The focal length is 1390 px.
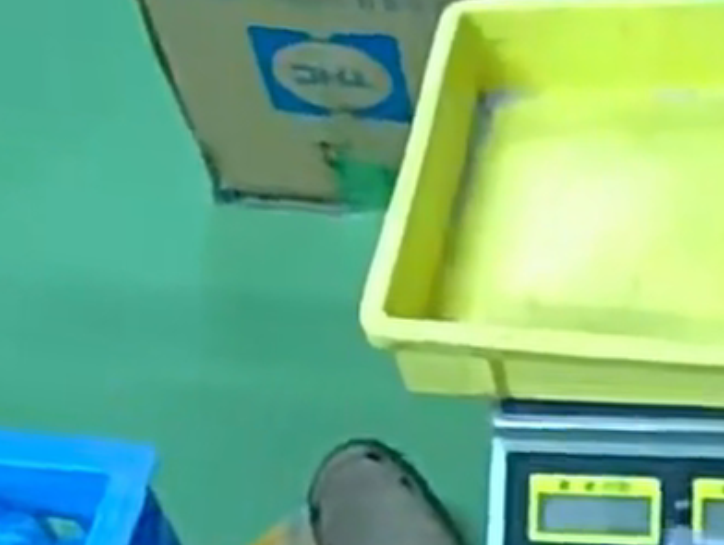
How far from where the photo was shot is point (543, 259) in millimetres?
682

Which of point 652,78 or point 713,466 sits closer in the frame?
point 713,466

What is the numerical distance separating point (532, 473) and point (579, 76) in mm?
226

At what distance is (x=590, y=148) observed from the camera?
728mm

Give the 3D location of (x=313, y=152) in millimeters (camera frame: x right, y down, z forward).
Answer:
(-47, -121, 1420)

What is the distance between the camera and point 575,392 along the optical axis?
2.045 ft

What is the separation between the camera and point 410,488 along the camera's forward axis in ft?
3.514

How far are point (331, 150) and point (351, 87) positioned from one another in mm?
115

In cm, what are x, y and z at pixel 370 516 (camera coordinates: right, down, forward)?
(0.7, 18.7, 106.9)

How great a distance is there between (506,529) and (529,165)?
196mm

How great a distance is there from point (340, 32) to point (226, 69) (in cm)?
15.7

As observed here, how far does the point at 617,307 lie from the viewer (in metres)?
0.650

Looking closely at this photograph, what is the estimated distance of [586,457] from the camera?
2.130 feet

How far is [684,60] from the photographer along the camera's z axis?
73.3cm

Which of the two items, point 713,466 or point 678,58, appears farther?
point 678,58

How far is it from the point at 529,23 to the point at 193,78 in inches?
27.67

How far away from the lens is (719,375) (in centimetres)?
60.3

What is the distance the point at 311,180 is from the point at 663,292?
817 mm

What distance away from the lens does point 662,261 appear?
0.668 meters

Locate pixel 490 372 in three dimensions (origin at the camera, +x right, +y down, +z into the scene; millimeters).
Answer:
(58, 45, 620)

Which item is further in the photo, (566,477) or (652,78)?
(652,78)
